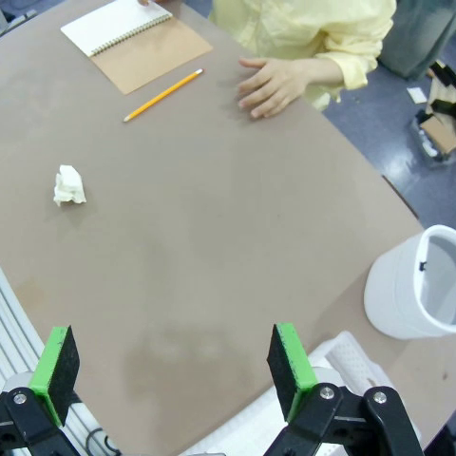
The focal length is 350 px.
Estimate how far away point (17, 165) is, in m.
0.540
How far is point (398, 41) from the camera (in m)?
1.538
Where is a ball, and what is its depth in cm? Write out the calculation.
Location: (70, 186)
Edges: (66, 166), (70, 202)
Span in pixels = √((70 − 66)² + (202 − 166)²) = 36 px
Real span ≈ 5.4 cm
Depth = focal length × real span / span in pixels = 350 × 5.4 / 36 = 52.5 cm
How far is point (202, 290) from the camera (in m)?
0.473
